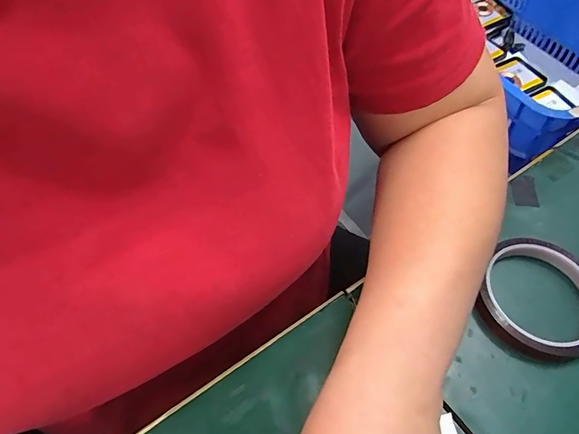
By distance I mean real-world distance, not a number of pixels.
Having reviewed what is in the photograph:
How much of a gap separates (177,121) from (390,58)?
0.124 metres

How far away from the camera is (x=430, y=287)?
0.206 meters

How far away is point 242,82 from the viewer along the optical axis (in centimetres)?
16.7

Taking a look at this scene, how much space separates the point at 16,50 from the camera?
5.38 inches

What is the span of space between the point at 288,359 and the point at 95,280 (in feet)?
0.483

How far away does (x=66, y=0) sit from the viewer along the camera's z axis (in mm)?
136

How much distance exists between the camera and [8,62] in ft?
0.450

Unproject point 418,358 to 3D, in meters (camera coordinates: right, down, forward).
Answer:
(0.062, 0.068, 0.188)

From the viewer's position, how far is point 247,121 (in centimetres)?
17.4

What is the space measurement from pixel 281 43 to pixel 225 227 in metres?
0.086

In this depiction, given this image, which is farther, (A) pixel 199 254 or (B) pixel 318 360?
(B) pixel 318 360

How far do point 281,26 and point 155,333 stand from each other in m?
0.152

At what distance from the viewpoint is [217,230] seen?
0.635ft

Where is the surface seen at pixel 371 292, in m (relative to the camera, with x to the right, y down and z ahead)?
(0.047, 0.043, 0.223)

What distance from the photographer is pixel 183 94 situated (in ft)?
0.529

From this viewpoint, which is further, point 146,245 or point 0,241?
point 146,245

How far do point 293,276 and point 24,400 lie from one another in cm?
14.0

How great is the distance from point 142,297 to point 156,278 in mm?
11

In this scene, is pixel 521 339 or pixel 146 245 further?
pixel 521 339

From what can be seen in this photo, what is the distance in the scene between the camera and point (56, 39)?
0.139 m

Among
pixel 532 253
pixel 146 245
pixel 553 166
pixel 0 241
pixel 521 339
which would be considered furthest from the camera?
pixel 553 166

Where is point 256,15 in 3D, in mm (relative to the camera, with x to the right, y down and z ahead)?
(-13, -80, 159)

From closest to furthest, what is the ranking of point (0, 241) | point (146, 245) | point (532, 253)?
point (0, 241) < point (146, 245) < point (532, 253)
